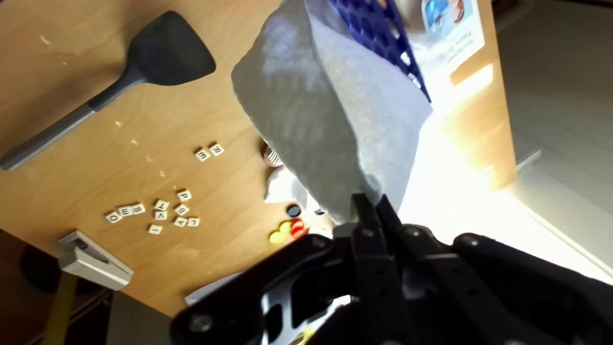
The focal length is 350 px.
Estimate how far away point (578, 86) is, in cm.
113.0
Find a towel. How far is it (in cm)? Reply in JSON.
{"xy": [306, 105], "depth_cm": 17.6}
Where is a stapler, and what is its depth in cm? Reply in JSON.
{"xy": [96, 262], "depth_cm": 62.0}
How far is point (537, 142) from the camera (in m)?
1.100
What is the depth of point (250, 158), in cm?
65.2
